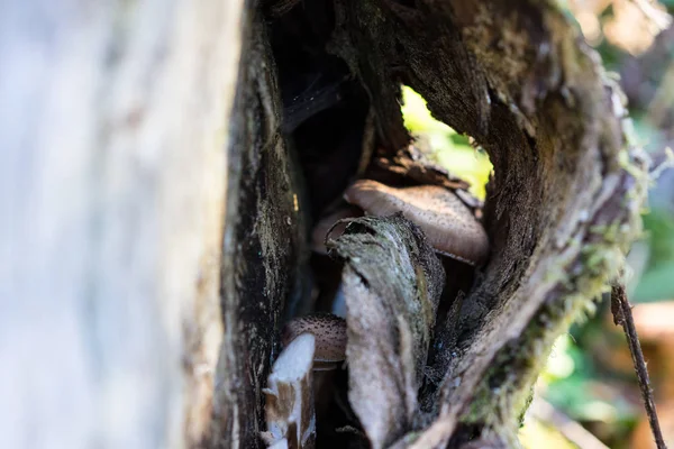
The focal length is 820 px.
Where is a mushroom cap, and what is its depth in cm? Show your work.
Pixel: (427, 216)
Opposite edges: (355, 182), (488, 245)
Size in the image = √((488 - 355)² + (245 - 182)²) = 147 px
Real size ≈ 5.5 cm
Distance = focal length × real size / size in the image = 820 × 5.5 / 147 = 30.7 cm
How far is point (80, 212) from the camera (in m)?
0.193
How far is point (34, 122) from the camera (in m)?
0.191
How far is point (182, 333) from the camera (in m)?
0.206
